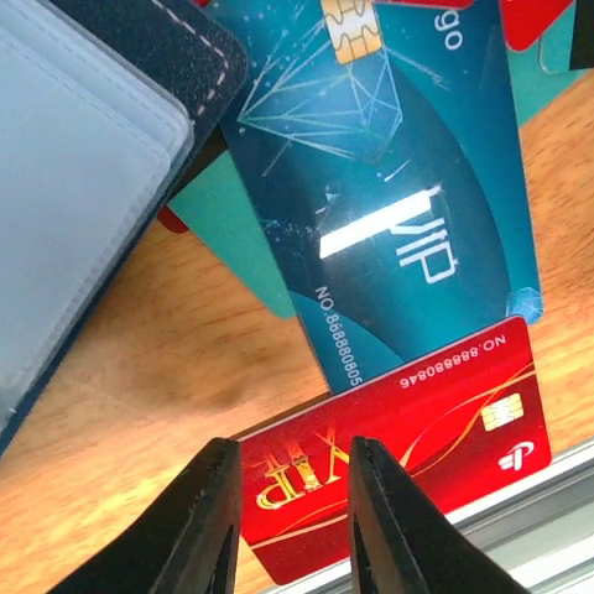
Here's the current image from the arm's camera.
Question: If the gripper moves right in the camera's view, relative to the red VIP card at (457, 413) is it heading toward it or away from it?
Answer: toward it

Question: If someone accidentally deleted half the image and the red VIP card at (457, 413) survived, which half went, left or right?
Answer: left

